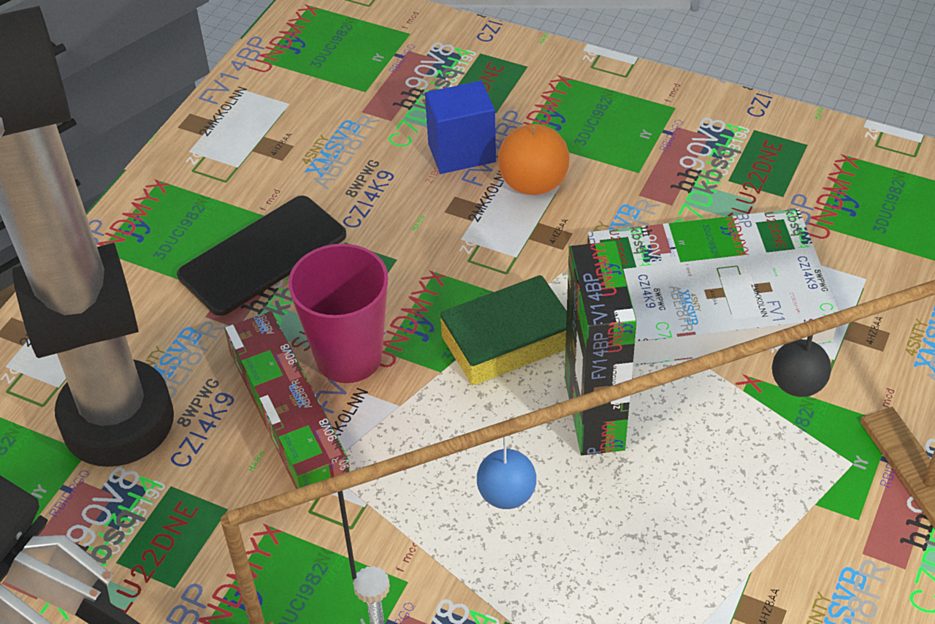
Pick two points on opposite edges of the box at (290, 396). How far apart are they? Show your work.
True size ≈ 4.9 cm
Edges: (259, 412), (311, 387)
Apparent size = √((311 − 259)² + (412 − 387)²) = 58 px
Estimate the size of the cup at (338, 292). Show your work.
True size ≈ 12.2 cm
Edges: (338, 244), (338, 381)
Apparent size = 381 − 244 = 137 px
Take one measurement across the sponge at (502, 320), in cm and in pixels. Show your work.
True size ≈ 7.2 cm
Edges: (492, 293), (520, 366)
Apparent size = √((520 − 492)² + (366 − 293)²) = 78 px
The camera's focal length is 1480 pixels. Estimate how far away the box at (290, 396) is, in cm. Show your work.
Distance = focal length × true size / apparent size = 1480 × 4.9 / 58 = 125.0 cm
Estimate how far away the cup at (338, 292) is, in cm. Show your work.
Distance = focal length × true size / apparent size = 1480 × 12.2 / 137 = 131.8 cm
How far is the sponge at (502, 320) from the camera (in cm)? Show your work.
Distance = focal length × true size / apparent size = 1480 × 7.2 / 78 = 136.6 cm
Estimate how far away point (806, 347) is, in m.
0.996
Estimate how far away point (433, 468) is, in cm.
125.1
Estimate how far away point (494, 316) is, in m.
1.316
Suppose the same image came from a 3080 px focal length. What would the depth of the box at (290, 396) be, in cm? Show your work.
Distance = focal length × true size / apparent size = 3080 × 4.9 / 58 = 260.2 cm
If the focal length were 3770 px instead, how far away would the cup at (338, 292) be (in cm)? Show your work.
Distance = focal length × true size / apparent size = 3770 × 12.2 / 137 = 335.7 cm
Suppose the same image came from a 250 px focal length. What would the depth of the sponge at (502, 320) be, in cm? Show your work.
Distance = focal length × true size / apparent size = 250 × 7.2 / 78 = 23.1 cm
